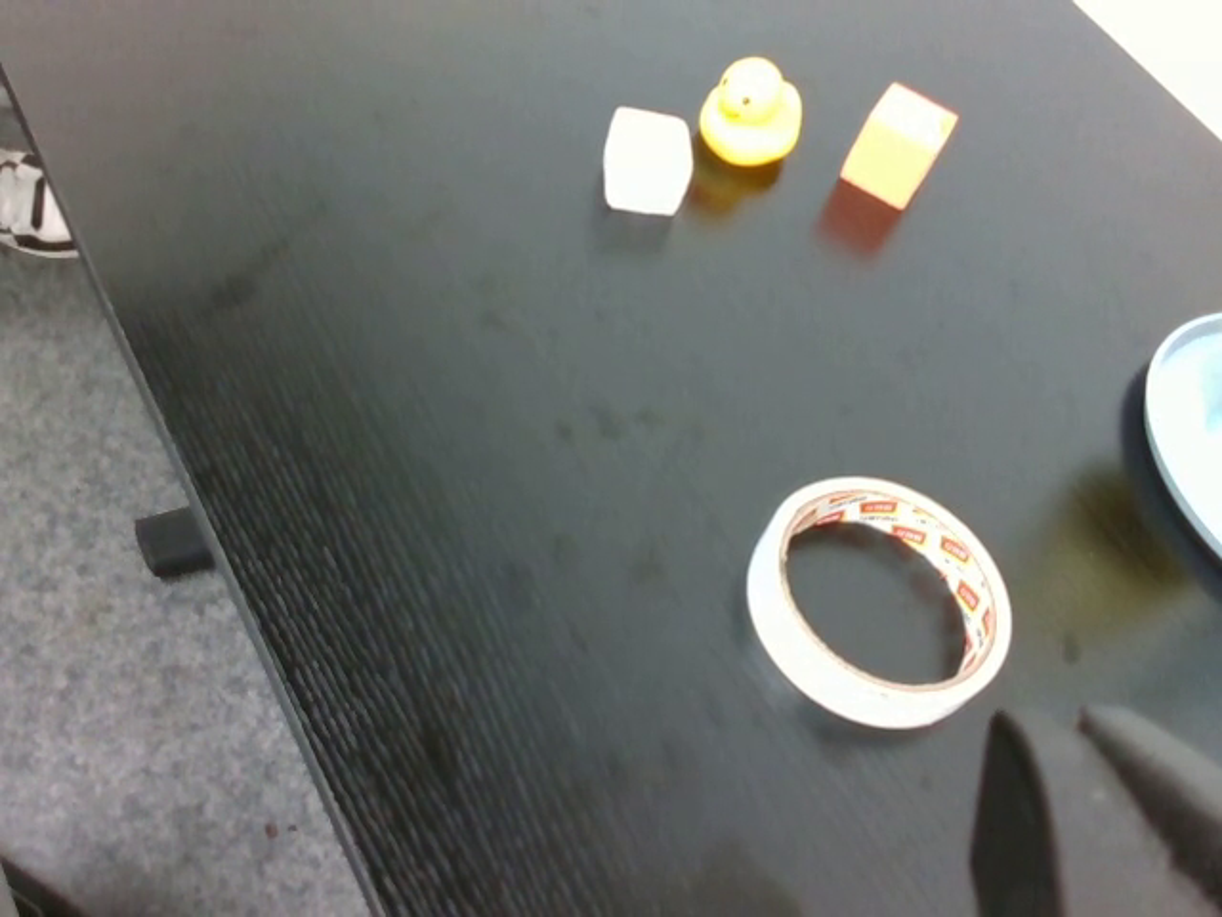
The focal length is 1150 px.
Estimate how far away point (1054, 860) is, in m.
0.085
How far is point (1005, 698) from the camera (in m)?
0.395
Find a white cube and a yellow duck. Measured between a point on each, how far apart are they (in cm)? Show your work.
White cube: at (646, 153), depth ≈ 47.0 cm
Yellow duck: at (753, 109), depth ≈ 49.6 cm
Difference in the image plane ≈ 5.3 cm
Depth difference = 49.6 − 47.0 = 2.6 cm
Total distance = √(difference in the image plane² + depth difference²) = √(5.3² + 2.6²) = 5.9 cm
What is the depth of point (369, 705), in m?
0.342
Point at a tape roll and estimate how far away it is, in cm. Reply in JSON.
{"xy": [888, 507], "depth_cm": 41.5}
